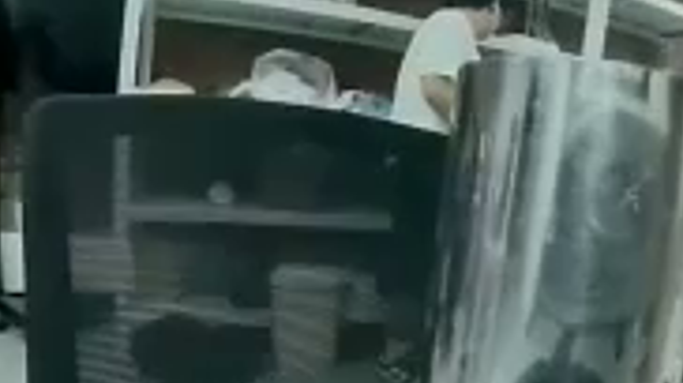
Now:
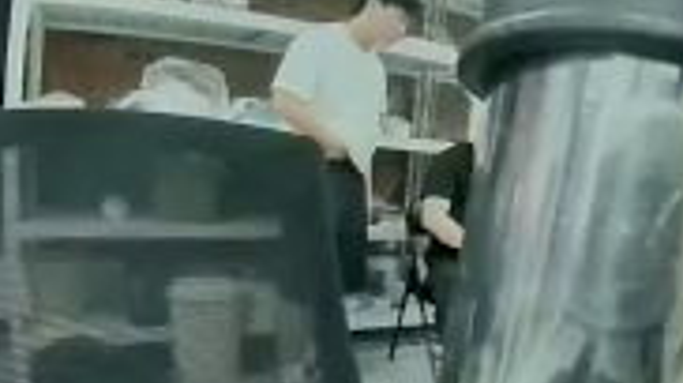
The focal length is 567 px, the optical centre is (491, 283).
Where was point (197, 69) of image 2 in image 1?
[305, 61]
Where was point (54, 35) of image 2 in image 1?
[167, 24]
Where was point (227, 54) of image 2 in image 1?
[334, 47]
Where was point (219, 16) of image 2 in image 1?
[328, 10]
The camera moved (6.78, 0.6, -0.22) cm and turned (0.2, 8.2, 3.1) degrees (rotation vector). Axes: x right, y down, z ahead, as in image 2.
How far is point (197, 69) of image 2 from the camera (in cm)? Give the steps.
Same point in image 1: (305, 61)
Lens distortion: too large to triangulate
Estimated depth ≈ 208.9 cm
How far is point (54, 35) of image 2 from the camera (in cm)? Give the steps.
Same point in image 1: (167, 24)
Lens distortion: too large to triangulate
Estimated depth ≈ 207.0 cm
